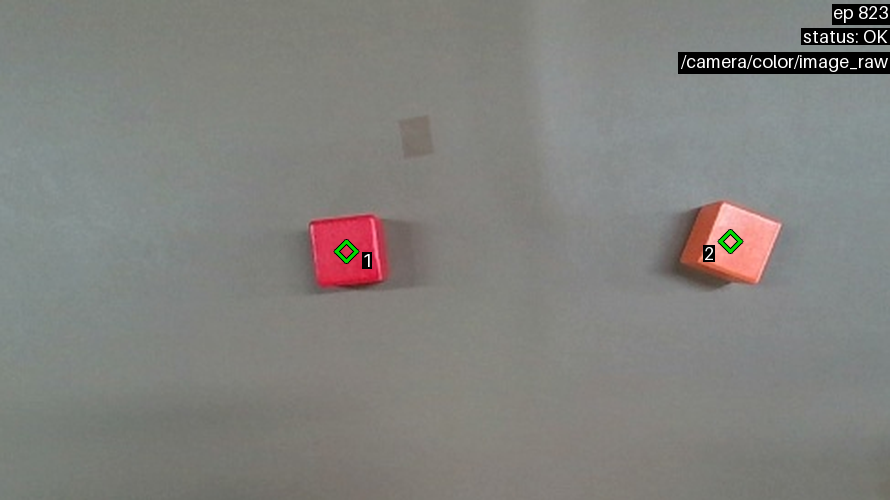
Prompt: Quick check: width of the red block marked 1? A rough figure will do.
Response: To grasp the red block marked 1, the gripper must open about 6 cm.

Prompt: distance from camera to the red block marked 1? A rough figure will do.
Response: The camera's distance to the red block marked 1 comes out to 53 cm.

